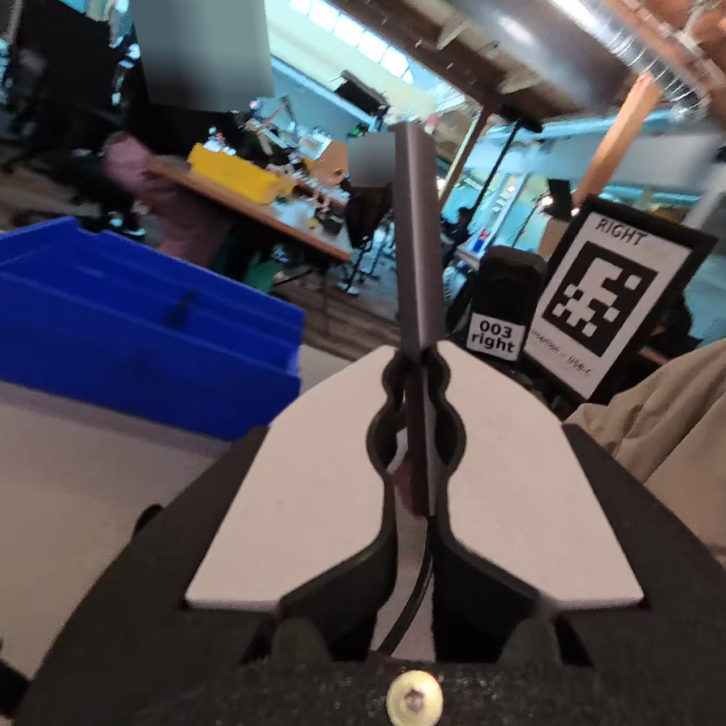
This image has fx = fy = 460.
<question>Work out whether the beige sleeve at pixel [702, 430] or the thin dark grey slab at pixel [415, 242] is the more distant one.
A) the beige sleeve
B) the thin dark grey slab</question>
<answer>A</answer>
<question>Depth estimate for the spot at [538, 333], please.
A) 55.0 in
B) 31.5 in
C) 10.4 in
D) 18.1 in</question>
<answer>B</answer>
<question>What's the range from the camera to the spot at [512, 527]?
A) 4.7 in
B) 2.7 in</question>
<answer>B</answer>
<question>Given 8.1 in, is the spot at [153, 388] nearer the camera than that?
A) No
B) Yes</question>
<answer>A</answer>
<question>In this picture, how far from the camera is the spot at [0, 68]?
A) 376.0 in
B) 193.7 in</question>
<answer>B</answer>
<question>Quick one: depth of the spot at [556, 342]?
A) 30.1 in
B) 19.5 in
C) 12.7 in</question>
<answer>A</answer>
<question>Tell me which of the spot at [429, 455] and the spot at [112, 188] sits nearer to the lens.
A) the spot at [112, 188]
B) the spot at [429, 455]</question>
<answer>B</answer>
